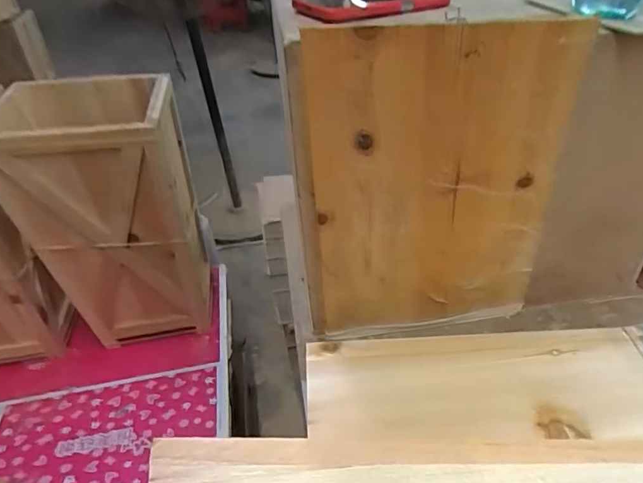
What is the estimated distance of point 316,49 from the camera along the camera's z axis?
417 millimetres

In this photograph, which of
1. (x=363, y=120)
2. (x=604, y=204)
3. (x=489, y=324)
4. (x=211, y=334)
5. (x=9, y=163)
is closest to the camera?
(x=363, y=120)

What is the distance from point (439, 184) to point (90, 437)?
72.7 cm

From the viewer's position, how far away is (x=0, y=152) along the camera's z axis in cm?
73.4

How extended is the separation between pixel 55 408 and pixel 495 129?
87.2cm

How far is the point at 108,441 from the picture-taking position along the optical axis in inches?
32.10

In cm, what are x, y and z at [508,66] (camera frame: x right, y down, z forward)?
(18.0, -16.6, 44.6)

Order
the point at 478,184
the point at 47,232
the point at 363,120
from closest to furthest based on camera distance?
the point at 363,120, the point at 478,184, the point at 47,232

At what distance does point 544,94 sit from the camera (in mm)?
463

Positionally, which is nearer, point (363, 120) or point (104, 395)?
point (363, 120)

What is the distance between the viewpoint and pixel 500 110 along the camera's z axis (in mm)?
467

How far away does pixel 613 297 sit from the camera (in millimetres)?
644

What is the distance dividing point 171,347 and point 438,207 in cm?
68.2

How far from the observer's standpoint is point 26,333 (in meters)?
0.931

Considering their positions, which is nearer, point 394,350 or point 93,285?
point 394,350

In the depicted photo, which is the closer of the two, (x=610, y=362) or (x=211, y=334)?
(x=610, y=362)

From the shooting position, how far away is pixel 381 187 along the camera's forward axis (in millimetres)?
512

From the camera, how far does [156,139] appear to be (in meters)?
0.743

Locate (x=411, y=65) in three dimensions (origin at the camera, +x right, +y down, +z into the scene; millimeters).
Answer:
(82, -154, 426)

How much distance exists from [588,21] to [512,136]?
122 millimetres

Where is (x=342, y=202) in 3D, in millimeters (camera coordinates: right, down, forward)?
(27, -41, 523)

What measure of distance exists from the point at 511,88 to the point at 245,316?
4.172 ft

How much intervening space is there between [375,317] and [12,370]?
0.773m
